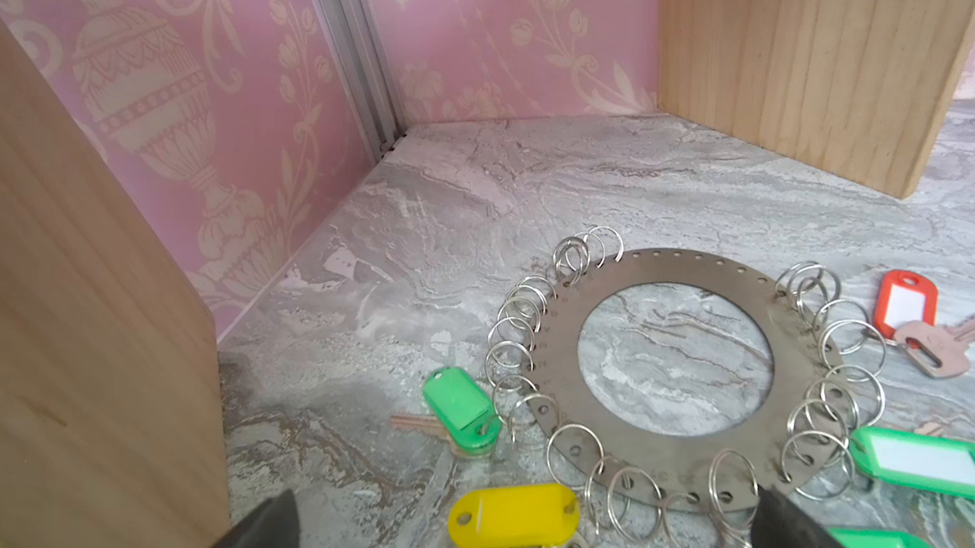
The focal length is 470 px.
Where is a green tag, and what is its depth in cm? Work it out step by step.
Location: (456, 398)
Opposite edges: (437, 370), (490, 447)
Size in the image = sqrt((490 - 437)**2 + (447 - 370)**2) = 93 px
Actual size ~ 4.4 cm
Distance = focal length * actual size / size in the image = 470 * 4.4 / 93 = 22.2 cm
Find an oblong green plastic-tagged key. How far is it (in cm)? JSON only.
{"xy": [957, 468], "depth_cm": 16.0}
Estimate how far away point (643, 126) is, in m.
0.40
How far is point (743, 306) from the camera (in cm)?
23.4
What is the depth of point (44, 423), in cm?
12.0
